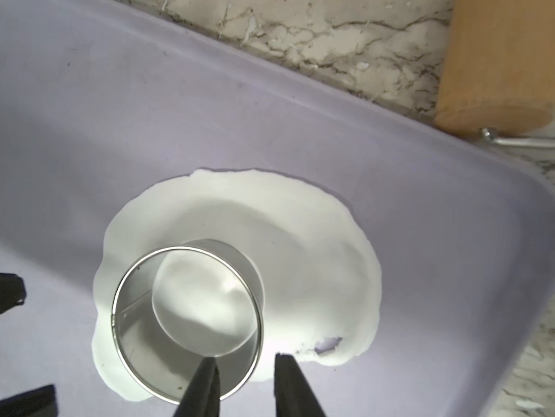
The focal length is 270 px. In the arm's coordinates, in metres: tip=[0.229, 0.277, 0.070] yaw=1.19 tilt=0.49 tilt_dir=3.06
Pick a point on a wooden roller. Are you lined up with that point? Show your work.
Wooden roller: at (511, 32)
Spot straight below the gripper: (255, 329)
Offset right in the image ~ 0.102 m
Offset up in the image ~ 0.119 m
Image right, in the arm's axes = (cos(yaw), sin(yaw)) = (cos(1.19), sin(1.19)) = (0.372, 0.928)
Image up, in the arm's axes = (-sin(yaw), cos(yaw)) = (-0.928, 0.372)
Move = offset right * image right + offset up * image up = 0.102 * (0.372, 0.928) + 0.119 * (-0.928, 0.372) = (-0.072, 0.139) m
Goal = tip + move = (0.229, 0.277) + (-0.072, 0.139) = (0.157, 0.416) m
Length of the move = sqrt((-0.072)**2 + 0.139**2) = 0.157 m
Lined up (within 0.02 m)? 0.157 >= 0.02, so no
